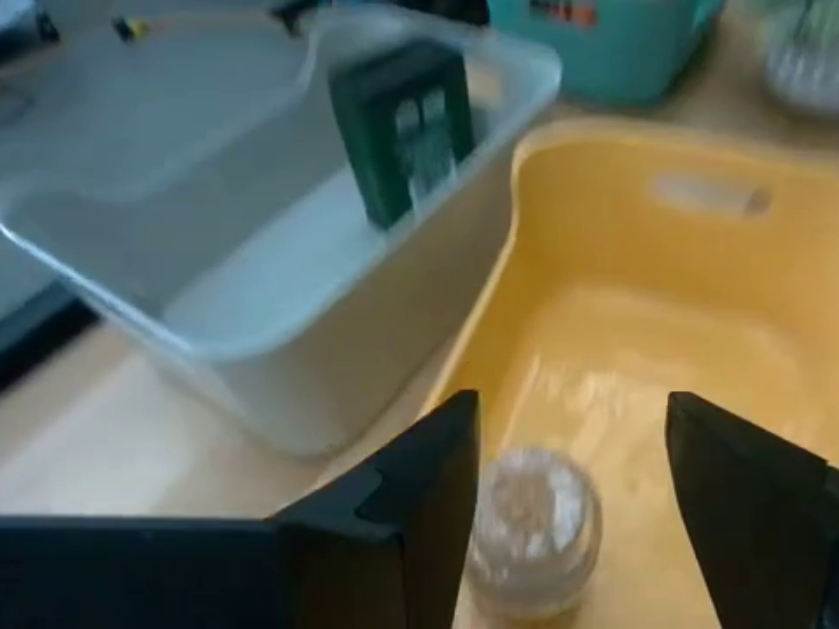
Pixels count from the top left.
Please indicate whether the pale grey bin at <273, 262> is to the right or left of the gripper jaws in the image.
Answer:
Left
In the picture, is the dark green tin at <404, 128> further left or further right than the pale grey bin at <273, 262>?
Answer:
Right
Would the gripper fingertips undershoot the dark green tin at <404, 128> given a forward move of 91 mm? Yes or no?
Answer:
Yes
For the pale grey bin at <273, 262> to reach the dark green tin at <404, 128>, which vertical direction in the image does it need to move?
Answer:
Up
